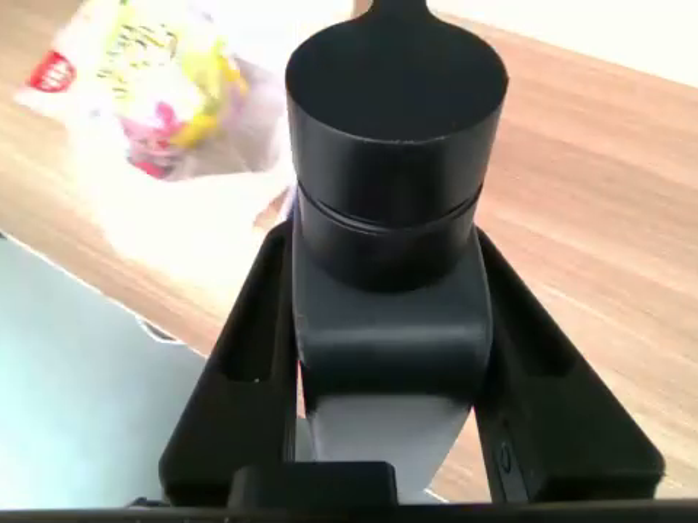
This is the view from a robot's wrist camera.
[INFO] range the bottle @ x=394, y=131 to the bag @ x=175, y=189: 0.469 m
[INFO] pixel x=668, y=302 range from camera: 0.422 m
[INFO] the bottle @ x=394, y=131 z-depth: 0.059 m
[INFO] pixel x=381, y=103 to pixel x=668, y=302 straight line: 0.456 m
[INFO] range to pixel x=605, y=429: 0.072 m
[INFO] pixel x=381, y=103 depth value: 0.062 m
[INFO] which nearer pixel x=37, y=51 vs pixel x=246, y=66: pixel x=246, y=66
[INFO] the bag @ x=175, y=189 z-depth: 0.486 m
